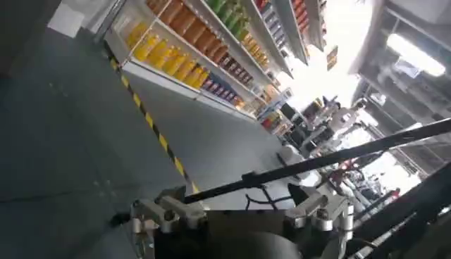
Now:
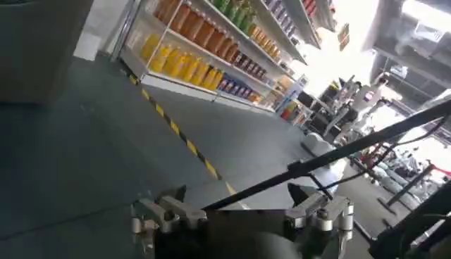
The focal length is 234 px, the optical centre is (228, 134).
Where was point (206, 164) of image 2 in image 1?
[174, 161]
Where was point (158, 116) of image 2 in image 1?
[133, 106]
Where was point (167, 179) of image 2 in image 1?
[129, 172]
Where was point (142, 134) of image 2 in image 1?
[112, 122]
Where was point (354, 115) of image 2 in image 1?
[330, 134]
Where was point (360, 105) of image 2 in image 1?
[337, 125]
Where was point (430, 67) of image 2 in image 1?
[405, 100]
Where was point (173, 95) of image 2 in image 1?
[154, 87]
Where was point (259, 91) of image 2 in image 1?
[243, 96]
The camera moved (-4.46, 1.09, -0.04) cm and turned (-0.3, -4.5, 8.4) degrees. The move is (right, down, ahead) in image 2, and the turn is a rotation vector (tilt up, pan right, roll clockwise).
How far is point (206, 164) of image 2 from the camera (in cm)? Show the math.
Match in image 1: (174, 161)
Lens distortion: small
With the camera's turn undone = (174, 161) rotated by (0.3, 4.5, -8.4) degrees = (197, 166)
Shift in x = 197 − 206 = -9 px, too small to triangulate
Depth ≈ 131.1 cm
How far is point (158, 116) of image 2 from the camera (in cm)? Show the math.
Match in image 1: (133, 106)
Lens distortion: small
With the camera's turn undone = (133, 106) rotated by (0.3, 4.5, -8.4) degrees = (151, 118)
Shift in x = 151 − 158 = -7 px, too small to triangulate
Depth ≈ 143.2 cm
